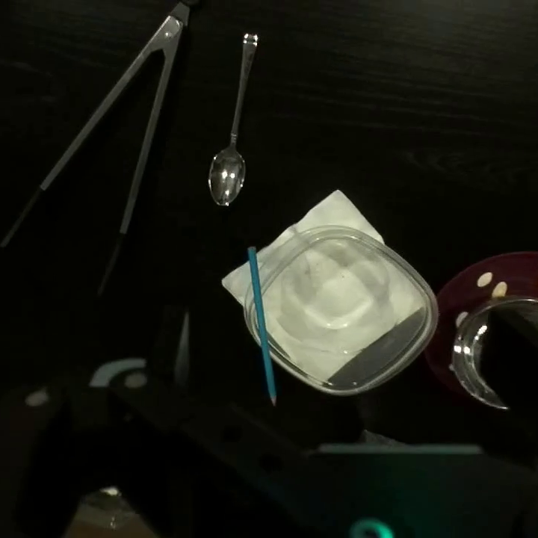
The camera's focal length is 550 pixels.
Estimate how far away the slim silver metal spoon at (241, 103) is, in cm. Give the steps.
Physical size ~ 16.5 cm
Endpoints: (221, 205), (255, 34)
Apparent size = sqrt((255 - 221)**2 + (205 - 34)**2) = 174 px
Depth = focal length * physical size / apparent size = 550 * 16.5 / 174 = 52.2 cm
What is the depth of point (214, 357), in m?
0.655
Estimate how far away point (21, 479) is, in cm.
8.7
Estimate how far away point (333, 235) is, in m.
0.564
